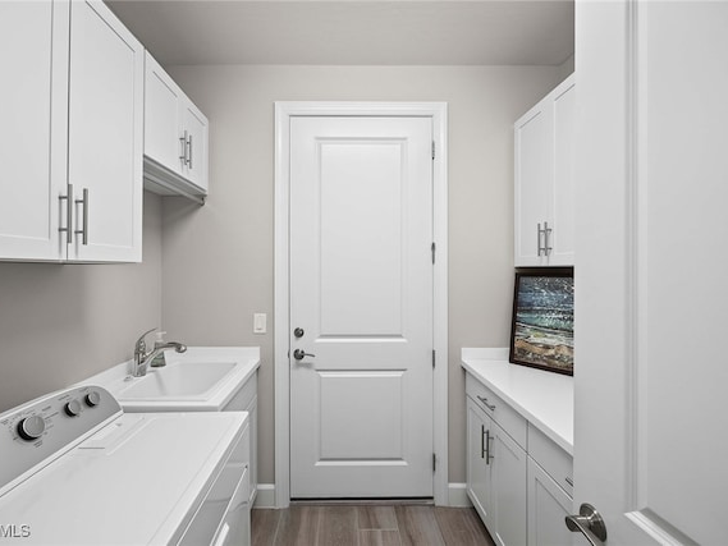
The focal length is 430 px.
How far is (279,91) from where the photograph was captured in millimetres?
2460

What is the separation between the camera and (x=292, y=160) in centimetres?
246

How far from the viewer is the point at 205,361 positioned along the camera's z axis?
2.35 meters

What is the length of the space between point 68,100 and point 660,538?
5.04ft

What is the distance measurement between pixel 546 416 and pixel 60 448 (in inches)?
59.5

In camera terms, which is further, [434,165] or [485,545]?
[434,165]

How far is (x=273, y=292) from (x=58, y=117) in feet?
4.90

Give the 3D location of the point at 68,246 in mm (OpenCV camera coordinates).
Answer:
(-788, -72, 1112)

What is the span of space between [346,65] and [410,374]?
1822 mm

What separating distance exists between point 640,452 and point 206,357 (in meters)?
2.22

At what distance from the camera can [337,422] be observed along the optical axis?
2.46 meters

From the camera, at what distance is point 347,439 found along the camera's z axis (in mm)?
2463

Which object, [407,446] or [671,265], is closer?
[671,265]

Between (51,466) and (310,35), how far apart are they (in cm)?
208

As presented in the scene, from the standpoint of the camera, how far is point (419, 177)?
248 cm

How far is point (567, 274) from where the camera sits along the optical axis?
2.20 meters

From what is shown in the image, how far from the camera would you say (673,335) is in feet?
1.88

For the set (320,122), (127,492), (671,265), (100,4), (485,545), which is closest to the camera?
(671,265)

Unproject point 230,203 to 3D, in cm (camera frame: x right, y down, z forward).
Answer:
(-77, -40, 245)

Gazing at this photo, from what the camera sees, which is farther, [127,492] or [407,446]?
[407,446]

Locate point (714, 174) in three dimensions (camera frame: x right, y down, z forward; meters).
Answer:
(0.42, -0.12, 0.52)

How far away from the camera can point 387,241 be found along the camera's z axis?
97.0 inches

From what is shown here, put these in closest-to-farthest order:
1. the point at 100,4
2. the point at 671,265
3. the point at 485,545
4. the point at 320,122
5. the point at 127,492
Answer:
the point at 671,265 < the point at 127,492 < the point at 100,4 < the point at 485,545 < the point at 320,122
